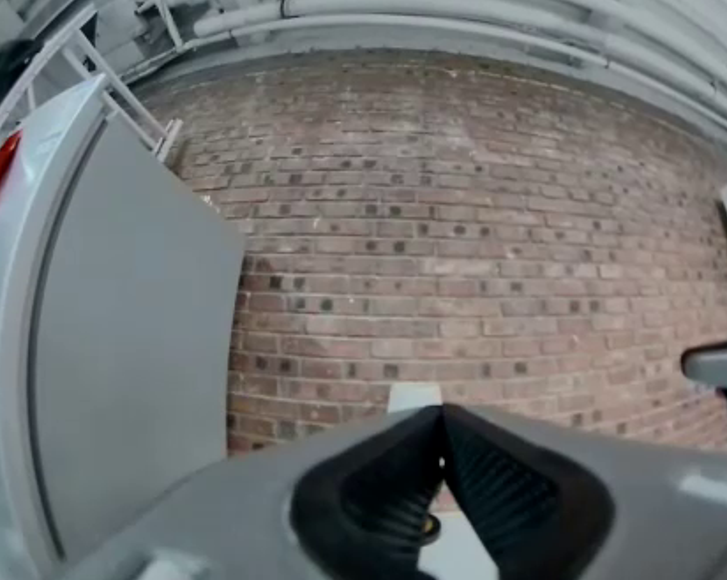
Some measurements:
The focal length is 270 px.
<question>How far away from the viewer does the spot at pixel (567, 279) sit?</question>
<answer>25.7 inches</answer>
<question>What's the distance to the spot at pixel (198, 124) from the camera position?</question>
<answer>39.7 inches</answer>
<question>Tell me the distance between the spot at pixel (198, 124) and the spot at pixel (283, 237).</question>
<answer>30.2 inches</answer>
